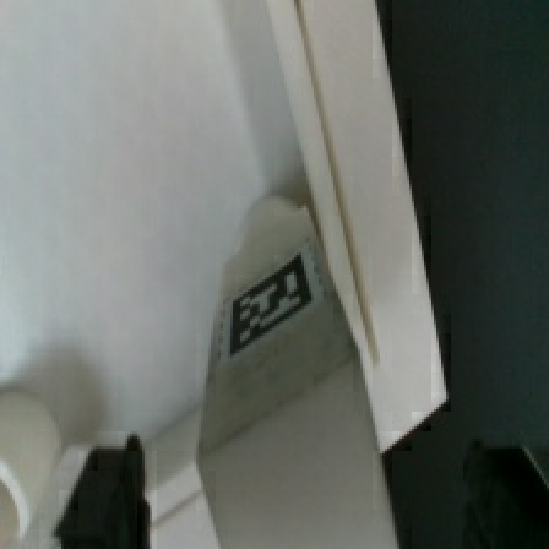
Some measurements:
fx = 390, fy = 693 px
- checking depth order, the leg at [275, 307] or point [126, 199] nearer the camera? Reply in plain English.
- Comparing how far the leg at [275, 307] and point [126, 199] are from the camera, the nearer is the leg at [275, 307].
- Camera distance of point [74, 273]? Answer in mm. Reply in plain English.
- The distance between the camera and point [74, 273] comes out to 148mm.
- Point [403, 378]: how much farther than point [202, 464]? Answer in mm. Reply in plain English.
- Behind point [202, 464], at a greater camera distance, sits point [403, 378], by 73mm.
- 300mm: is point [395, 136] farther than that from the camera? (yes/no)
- no
